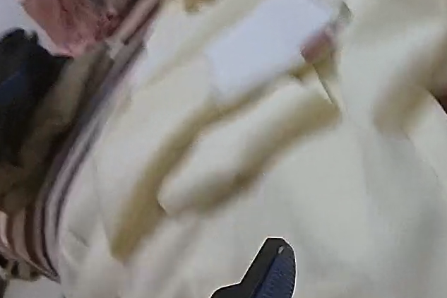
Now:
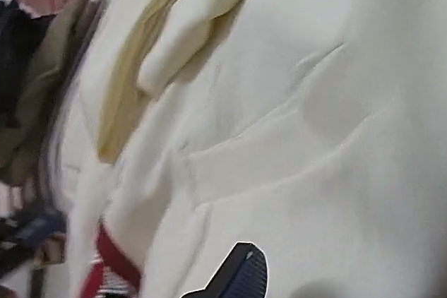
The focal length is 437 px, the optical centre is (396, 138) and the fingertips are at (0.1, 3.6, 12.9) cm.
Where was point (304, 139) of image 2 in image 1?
out of view
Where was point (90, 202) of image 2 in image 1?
[97, 288]
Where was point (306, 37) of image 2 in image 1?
[326, 246]
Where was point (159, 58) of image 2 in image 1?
[184, 190]
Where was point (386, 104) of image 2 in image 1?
out of view
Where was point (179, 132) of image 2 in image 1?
[197, 264]
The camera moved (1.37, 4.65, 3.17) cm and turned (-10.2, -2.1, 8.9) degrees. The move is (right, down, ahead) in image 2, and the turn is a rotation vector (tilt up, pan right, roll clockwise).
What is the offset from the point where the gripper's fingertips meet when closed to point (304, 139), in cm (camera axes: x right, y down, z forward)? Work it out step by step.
Same point in image 1: out of view, so can't triangulate
Estimated depth ≈ 14.1 cm
Right of the camera = (x − centre x) × depth ÷ focal length = (304 − 396) × 14.1 ÷ 437 = -3.0 cm
Down from the camera = (y − centre y) × depth ÷ focal length = (139 − 138) × 14.1 ÷ 437 = 0.0 cm
From the fingertips = (right, down, depth) − fingertips = (-3.0, 0.0, 14.1) − (0.1, 3.6, 12.9) = (-3.1, -3.6, 1.2) cm
Would closing now pinch that exact spot? no
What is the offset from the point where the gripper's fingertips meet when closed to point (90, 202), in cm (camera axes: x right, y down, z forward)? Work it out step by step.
Same point in image 1: (97, 288)
Lens distortion: large, but it has little effect on this depth
Corrected for the turn = (97, 288) rotated by (10.2, 2.1, -8.9) degrees = (153, 242)
Parallax in x = 153 − 90 = 63 px
Pixels from centre = 153 − 396 = -243 px
Depth = (focal length × move right − pixels from centre × move ahead) ÷ parallax = (437 × 1.37 − (-243) × 3.17) ÷ 63 = (598.69 − (-770.31)) ÷ 63 = 1369 ÷ 63 = 21.7 cm
Right of the camera ≈ -18.8 cm
Down from the camera ≈ 3.9 cm
From the fingertips = (right, down, depth) − fingertips = (-18.8, 3.9, 21.7) − (0.1, 3.6, 12.9) = (-18.9, 0.3, 8.8) cm
Would closing now pinch that exact spot? no
